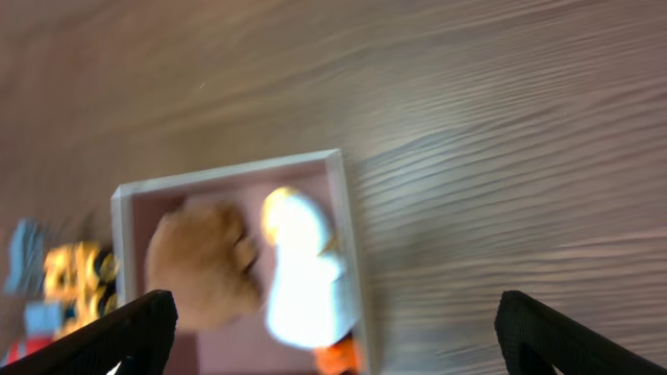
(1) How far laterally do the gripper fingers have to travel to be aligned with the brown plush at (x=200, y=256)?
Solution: Left by 4.3in
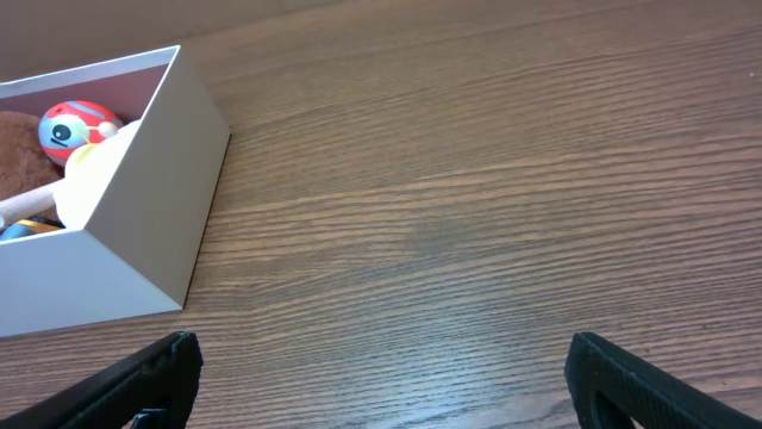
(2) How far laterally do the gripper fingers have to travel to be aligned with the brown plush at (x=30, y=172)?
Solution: Left by 10.4in
